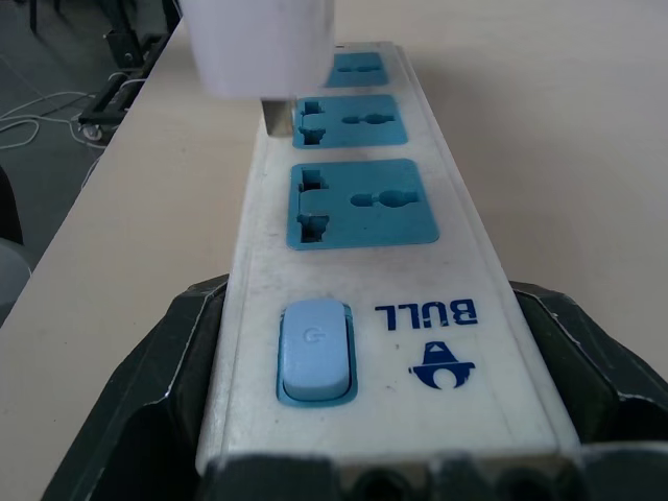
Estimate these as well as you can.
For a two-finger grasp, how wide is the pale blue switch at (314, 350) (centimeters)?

That'd be about 1.0 centimeters.

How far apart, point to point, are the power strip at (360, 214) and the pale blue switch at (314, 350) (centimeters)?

3.5 centimeters

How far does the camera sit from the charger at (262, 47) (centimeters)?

The depth is 6.0 centimeters.

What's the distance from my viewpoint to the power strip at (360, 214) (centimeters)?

Approximately 8.9 centimeters.

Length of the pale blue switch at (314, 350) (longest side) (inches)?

Estimated 0.6 inches.

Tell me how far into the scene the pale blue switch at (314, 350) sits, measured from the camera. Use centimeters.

It's roughly 6.4 centimeters from the lens.

